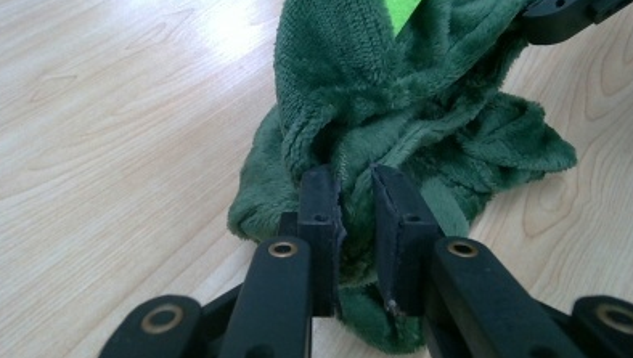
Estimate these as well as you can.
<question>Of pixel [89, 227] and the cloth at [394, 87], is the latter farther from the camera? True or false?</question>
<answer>false</answer>
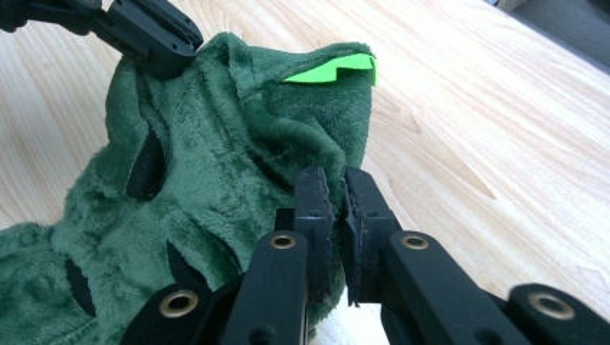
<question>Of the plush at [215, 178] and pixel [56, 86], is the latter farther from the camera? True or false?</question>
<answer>true</answer>
